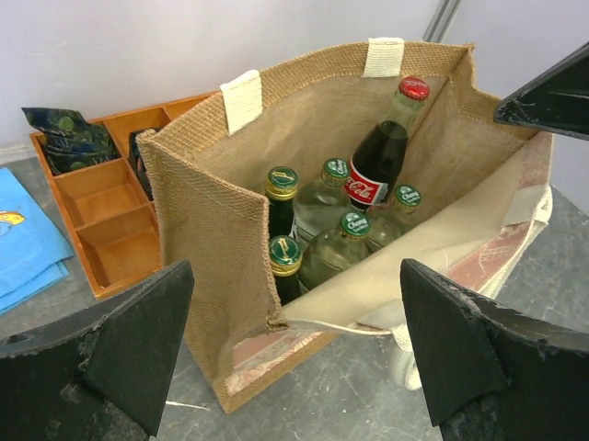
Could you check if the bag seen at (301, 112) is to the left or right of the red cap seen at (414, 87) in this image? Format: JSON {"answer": "left"}
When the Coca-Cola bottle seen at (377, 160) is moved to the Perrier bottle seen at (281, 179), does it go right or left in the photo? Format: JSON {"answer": "left"}
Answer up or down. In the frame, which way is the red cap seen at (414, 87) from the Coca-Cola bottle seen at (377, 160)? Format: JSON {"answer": "up"}
